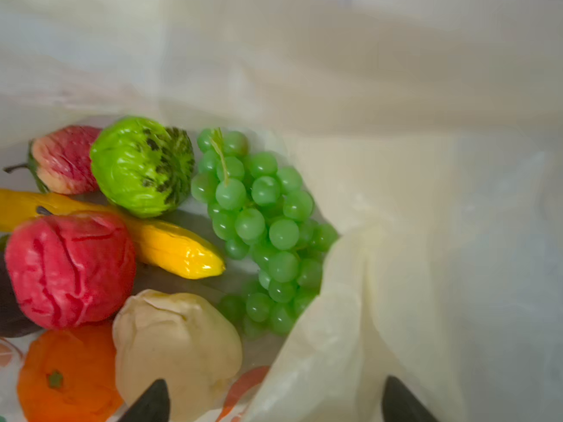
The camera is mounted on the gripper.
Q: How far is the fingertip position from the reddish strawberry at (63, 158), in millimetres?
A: 211 mm.
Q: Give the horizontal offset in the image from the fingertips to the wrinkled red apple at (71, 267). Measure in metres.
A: Left: 0.116 m.
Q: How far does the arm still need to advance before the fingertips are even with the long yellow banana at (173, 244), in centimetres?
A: 10.8 cm.
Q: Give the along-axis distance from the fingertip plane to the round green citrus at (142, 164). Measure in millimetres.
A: 117 mm.
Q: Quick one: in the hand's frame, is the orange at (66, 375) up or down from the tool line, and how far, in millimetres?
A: Down: 61 mm.
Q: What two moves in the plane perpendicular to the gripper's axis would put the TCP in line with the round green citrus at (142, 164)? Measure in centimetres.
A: Left: 8.6 cm; up: 4.0 cm.
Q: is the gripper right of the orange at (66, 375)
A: Yes.
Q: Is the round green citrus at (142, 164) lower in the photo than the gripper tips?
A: No.
